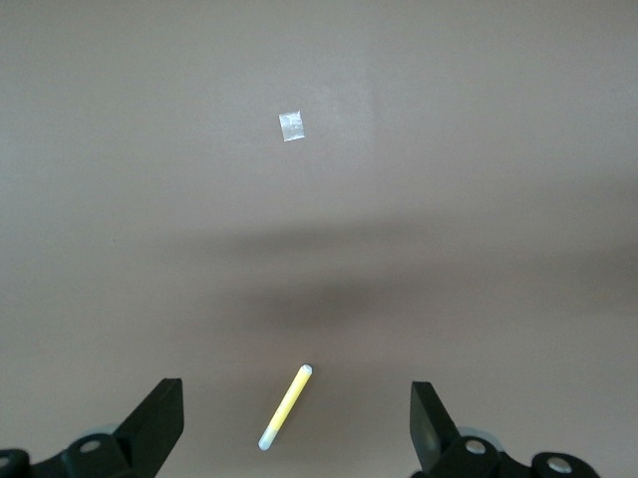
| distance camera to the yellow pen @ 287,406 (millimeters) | 510 |
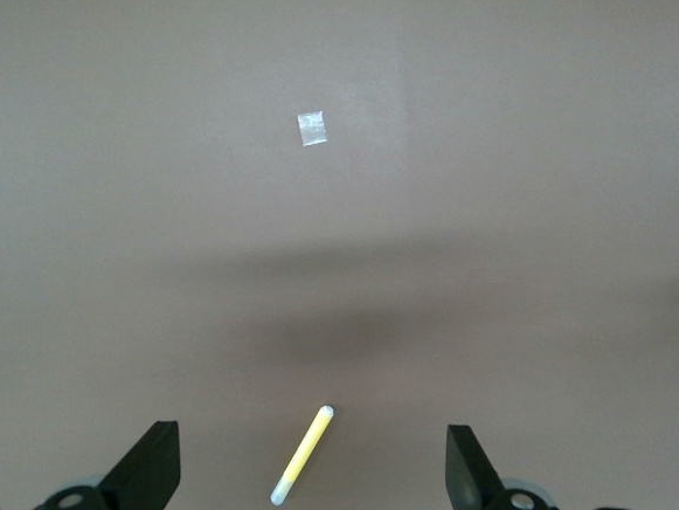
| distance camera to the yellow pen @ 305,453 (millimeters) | 510 |
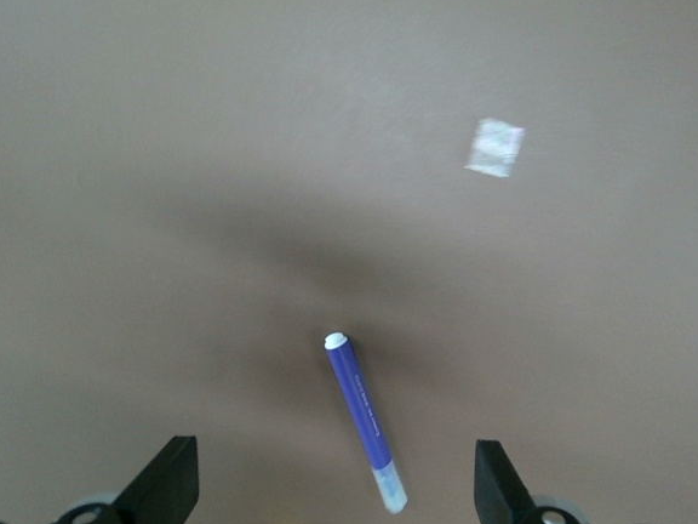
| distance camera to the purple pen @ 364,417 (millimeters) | 304 |
